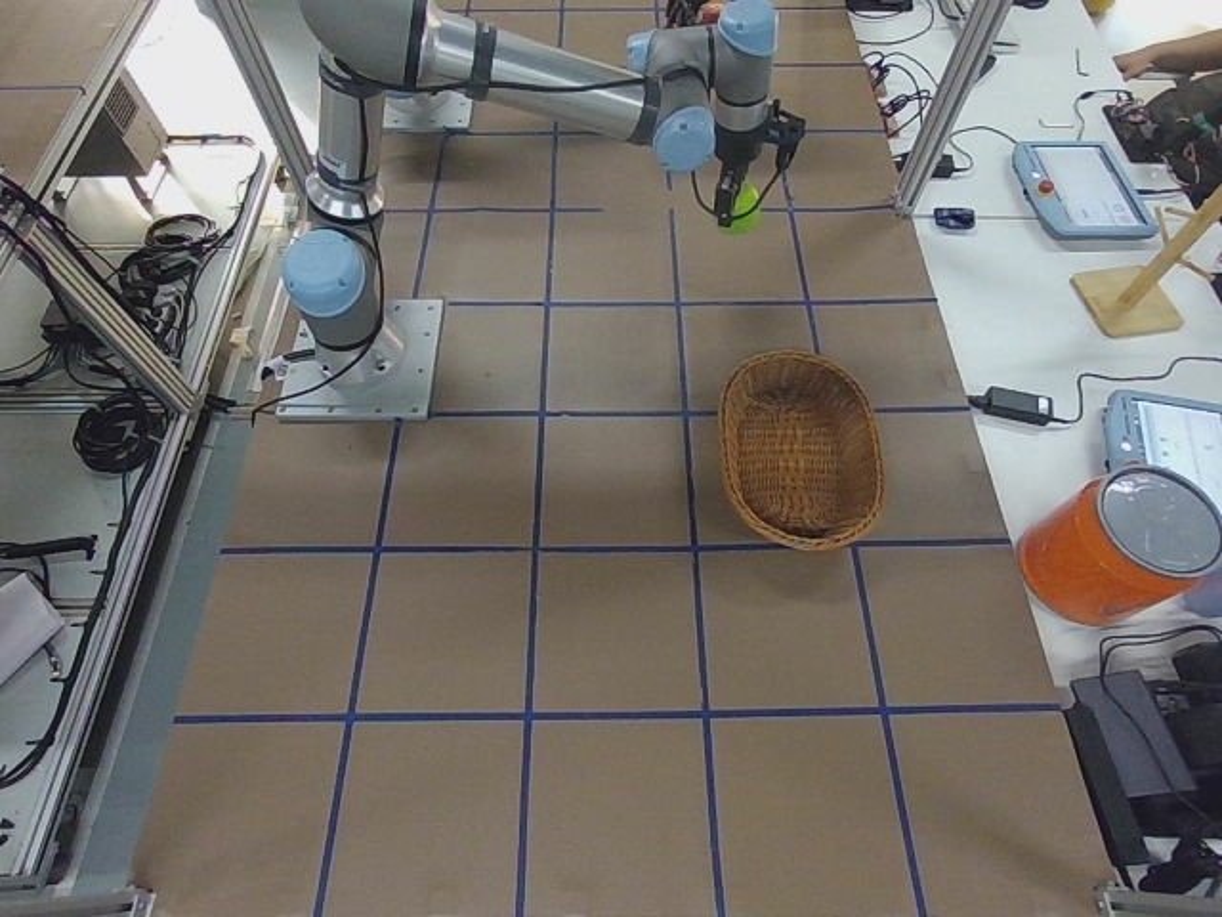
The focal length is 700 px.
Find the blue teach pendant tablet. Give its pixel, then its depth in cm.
(1077, 191), 152.0 cm
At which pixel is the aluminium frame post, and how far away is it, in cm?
(980, 41), 109.8 cm
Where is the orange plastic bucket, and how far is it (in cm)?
(1121, 543), 92.0 cm
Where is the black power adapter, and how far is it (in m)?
(1005, 404), 1.254 m
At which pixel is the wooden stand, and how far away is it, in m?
(1125, 302), 1.371 m
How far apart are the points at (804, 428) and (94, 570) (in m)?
1.739
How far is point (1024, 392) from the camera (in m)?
1.287
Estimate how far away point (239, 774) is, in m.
0.913
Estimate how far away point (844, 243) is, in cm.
137.6
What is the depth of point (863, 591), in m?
1.028
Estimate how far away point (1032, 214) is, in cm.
148.9
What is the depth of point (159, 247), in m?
2.261
